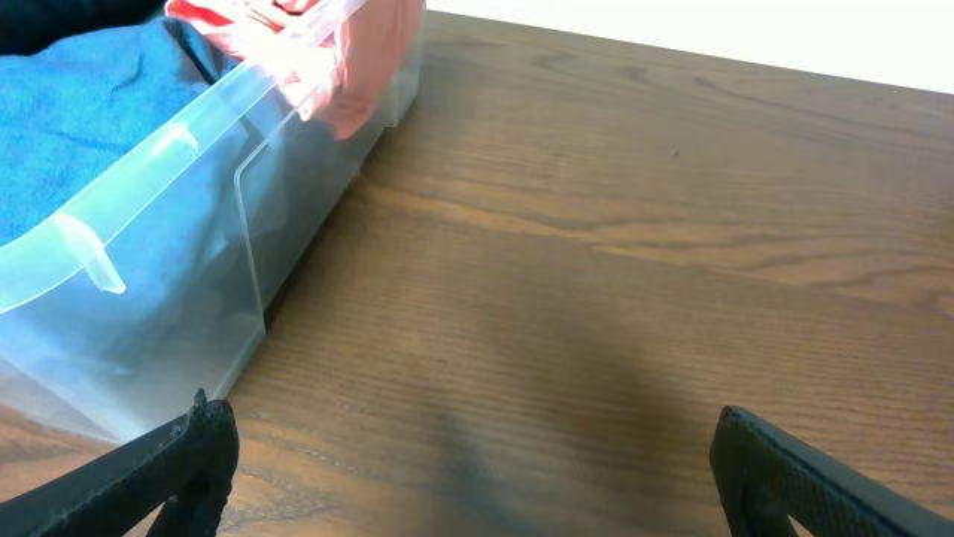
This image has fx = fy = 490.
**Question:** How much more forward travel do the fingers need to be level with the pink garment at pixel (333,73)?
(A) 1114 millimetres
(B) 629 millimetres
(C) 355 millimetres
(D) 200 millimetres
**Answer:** D

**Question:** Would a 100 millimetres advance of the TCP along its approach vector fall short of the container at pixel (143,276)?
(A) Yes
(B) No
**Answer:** B

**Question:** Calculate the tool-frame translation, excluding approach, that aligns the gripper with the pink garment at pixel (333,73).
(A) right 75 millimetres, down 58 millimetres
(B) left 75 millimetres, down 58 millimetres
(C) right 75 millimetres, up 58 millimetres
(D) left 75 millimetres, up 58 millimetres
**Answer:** D

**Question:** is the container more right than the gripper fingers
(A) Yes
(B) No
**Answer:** B

